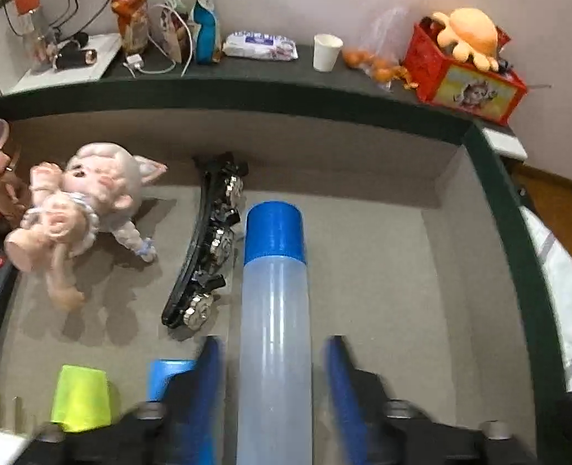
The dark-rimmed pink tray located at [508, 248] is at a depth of 12.6 cm.
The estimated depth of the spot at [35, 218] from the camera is 9.9 cm.
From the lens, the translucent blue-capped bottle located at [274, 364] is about 10.8 cm away.
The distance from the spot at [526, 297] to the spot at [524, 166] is 166.9 cm.
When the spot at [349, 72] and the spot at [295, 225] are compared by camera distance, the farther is the spot at [349, 72].
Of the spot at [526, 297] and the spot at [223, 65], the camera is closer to the spot at [526, 297].
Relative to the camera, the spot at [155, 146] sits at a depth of 16.1 cm.
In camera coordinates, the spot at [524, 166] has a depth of 134.2 cm.
